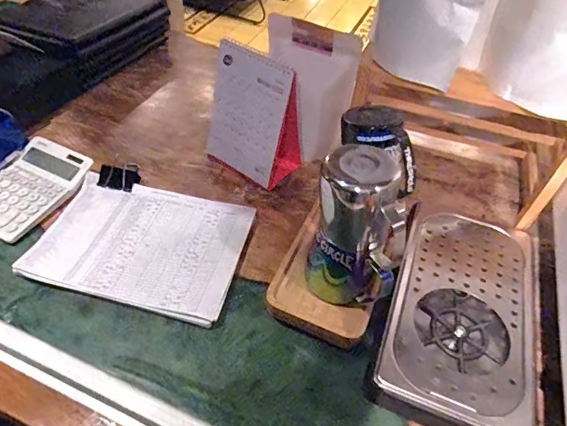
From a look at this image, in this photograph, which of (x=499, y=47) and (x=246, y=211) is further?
(x=246, y=211)

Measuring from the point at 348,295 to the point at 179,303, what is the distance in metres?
0.23

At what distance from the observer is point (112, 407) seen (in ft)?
1.69

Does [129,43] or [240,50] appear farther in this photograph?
[129,43]

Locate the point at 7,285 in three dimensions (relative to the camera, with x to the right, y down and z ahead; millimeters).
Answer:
(-394, 103, 610)

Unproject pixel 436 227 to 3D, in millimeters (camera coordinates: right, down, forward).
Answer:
(231, 21, 658)

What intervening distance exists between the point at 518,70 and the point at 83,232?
655 mm

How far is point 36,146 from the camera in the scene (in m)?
0.75

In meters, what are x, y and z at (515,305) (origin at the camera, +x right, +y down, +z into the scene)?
(0.307, 0.122, 0.578)

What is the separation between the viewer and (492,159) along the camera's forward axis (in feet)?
2.76

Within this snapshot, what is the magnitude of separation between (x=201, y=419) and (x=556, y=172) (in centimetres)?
59.2

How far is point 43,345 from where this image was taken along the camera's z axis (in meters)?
0.54

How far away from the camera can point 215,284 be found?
1.977 feet

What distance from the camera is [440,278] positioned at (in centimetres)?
59.9

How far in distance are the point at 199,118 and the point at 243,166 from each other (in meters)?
0.23

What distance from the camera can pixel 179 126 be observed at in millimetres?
898

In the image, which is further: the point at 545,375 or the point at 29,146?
the point at 29,146

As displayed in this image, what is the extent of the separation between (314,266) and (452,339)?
0.644ft

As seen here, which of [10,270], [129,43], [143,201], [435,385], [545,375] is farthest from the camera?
[129,43]

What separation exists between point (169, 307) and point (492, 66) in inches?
21.82

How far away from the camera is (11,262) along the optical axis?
0.63 metres

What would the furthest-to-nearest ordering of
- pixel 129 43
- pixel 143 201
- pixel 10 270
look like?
pixel 129 43 > pixel 143 201 > pixel 10 270

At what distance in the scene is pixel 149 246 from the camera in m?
0.65
